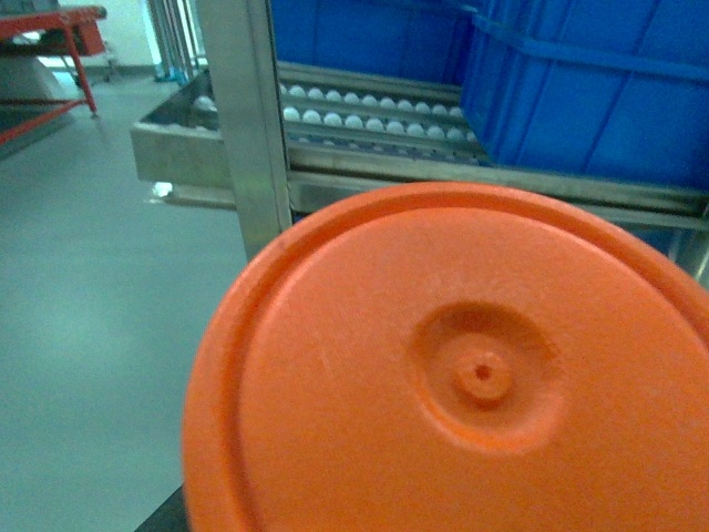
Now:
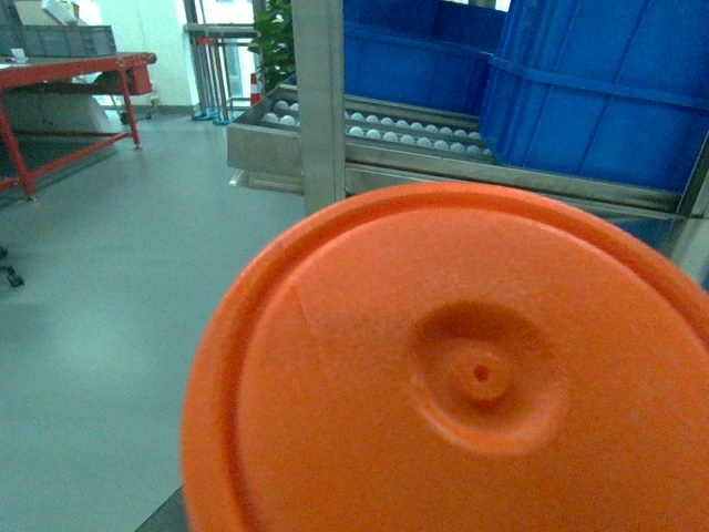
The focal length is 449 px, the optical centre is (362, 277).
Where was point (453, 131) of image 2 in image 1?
[431, 107]
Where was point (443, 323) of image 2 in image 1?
moved
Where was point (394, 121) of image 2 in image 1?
[360, 97]
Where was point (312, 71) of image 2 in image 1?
[229, 56]
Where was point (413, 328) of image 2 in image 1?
moved
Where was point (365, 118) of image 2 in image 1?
[324, 94]
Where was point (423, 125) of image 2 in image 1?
[395, 102]
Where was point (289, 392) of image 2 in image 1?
moved
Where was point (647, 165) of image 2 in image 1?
[669, 157]
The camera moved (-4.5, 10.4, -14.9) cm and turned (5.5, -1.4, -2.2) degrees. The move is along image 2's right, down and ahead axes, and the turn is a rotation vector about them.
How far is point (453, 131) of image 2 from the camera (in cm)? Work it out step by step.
Match in image 1: (431, 107)
Lens distortion: small
With the camera's turn undone = (431, 107) rotated by (-5.5, 1.4, 2.2) degrees = (445, 157)
Disparity in y = 157 - 131 = 26 px
Pixels from centre = 157 - 277 = -120 px
Depth = (focal length * move down - pixels from centre * move ahead) / disparity = (449 * 10.4 - (-120) * (-14.9)) / 26 = (4669.6 - 1788) / 26 = 2881.6 / 26 = 110.8 cm
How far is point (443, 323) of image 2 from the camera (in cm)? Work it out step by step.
Match in image 1: it moved, so can't triangulate
Estimated depth ≈ 7.5 cm
